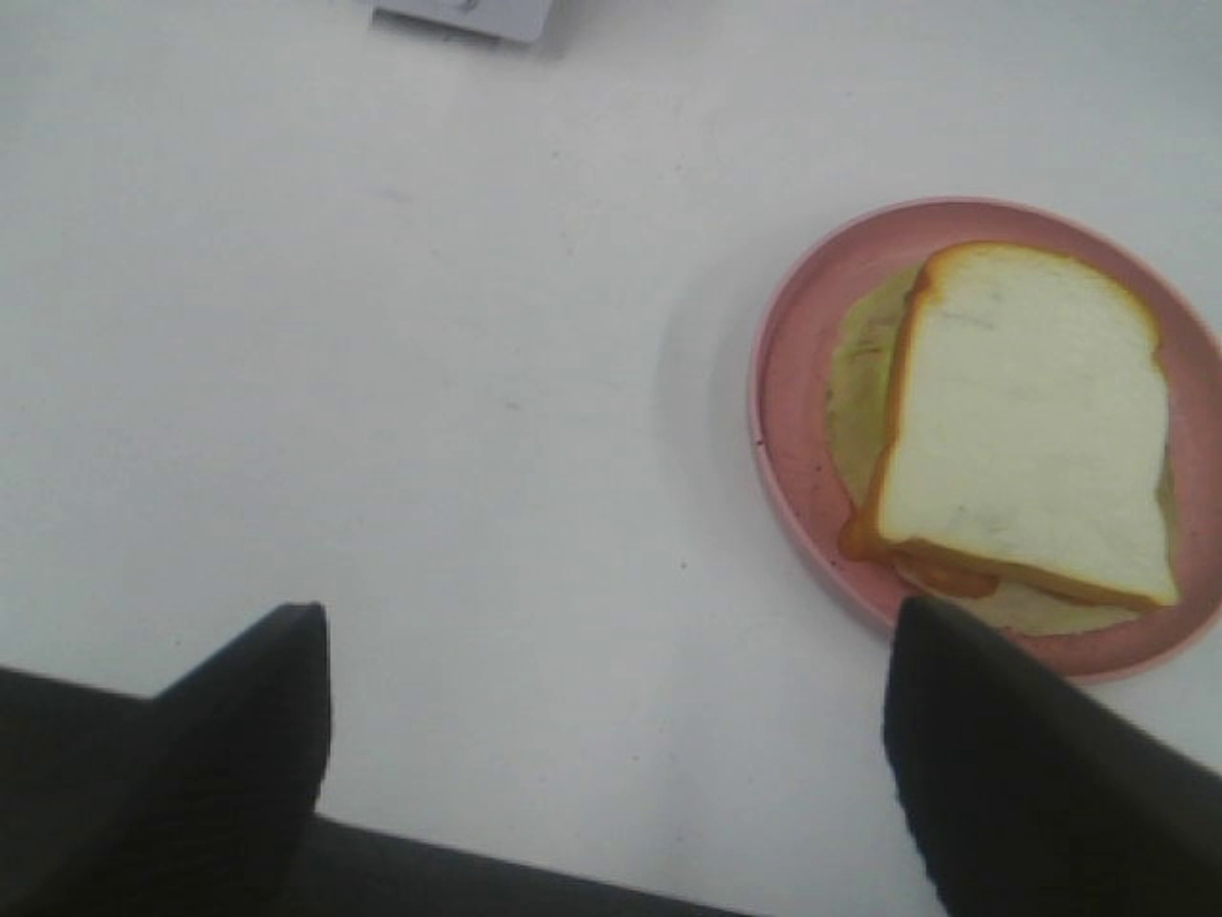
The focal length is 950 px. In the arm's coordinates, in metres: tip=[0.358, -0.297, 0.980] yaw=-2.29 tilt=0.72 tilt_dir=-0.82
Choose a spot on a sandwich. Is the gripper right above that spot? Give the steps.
Sandwich: pixel (1022, 430)
Going straight down, the gripper lands at: (537, 732)
Offset right in the image ≈ 0.173 m
Offset up in the image ≈ 0.103 m
Image right, in the arm's axes = (cos(yaw), sin(yaw)) = (cos(-2.29), sin(-2.29)) = (-0.659, -0.752)
Image up, in the arm's axes = (-sin(yaw), cos(yaw)) = (0.752, -0.659)
Move = offset right × image right + offset up × image up = 0.173 × (-0.659, -0.752) + 0.103 × (0.752, -0.659) = (-0.037, -0.198) m
Target = tip + move = (0.358, -0.297) + (-0.037, -0.198) = (0.321, -0.495) m
Length of the move = √((-0.037)² + (-0.198)²) = 0.201 m
Lined up (within 0.02 m)? 0.201 ≥ 0.02, so no
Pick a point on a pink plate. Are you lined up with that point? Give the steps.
Pink plate: pixel (793, 411)
Going straight down, the gripper lands at: (537, 732)
Offset right in the image ≈ 0.102 m
Offset up in the image ≈ 0.125 m
Image right, in the arm's axes = (cos(yaw), sin(yaw)) = (cos(-2.29), sin(-2.29)) = (-0.659, -0.752)
Image up, in the arm's axes = (-sin(yaw), cos(yaw)) = (0.752, -0.659)
Move = offset right × image right + offset up × image up = 0.102 × (-0.659, -0.752) + 0.125 × (0.752, -0.659) = (0.027, -0.159) m
Target = tip + move = (0.358, -0.297) + (0.027, -0.159) = (0.385, -0.456) m
Length of the move = √(0.027² + (-0.159)²) = 0.161 m
Lined up (within 0.02 m)? 0.161 ≥ 0.02, so no
